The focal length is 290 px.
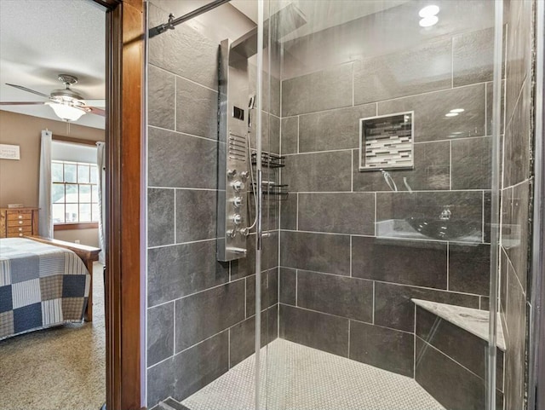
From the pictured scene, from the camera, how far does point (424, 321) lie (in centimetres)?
187

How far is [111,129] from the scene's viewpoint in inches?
55.5

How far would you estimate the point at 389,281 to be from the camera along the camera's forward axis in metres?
2.04

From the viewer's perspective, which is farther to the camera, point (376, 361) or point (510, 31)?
point (376, 361)

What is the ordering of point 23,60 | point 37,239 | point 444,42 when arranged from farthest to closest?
point 37,239, point 23,60, point 444,42

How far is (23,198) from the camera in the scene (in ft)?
15.5

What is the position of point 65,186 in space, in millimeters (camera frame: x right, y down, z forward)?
(-3810, -346, 5402)

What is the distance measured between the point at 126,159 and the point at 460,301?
2053 millimetres

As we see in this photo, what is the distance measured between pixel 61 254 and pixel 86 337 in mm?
832

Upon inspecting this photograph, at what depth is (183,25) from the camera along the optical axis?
64.6 inches

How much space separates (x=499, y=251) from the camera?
151 centimetres

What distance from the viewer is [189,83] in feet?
5.52

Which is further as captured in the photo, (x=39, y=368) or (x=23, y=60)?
(x=23, y=60)

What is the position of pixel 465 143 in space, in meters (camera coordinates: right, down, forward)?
(1.17, -0.37, 1.78)

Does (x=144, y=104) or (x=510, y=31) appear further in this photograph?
(x=144, y=104)

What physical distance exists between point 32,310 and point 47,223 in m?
2.82

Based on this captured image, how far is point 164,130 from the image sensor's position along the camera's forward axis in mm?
1557

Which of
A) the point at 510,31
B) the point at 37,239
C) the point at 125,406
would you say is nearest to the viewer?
the point at 510,31

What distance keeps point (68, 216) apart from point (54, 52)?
374 centimetres

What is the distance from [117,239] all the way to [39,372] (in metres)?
1.51

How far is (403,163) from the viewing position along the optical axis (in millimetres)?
2012

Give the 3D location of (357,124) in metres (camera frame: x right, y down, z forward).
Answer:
(0.62, -0.59, 2.15)

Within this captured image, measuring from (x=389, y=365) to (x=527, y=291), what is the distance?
5.55ft
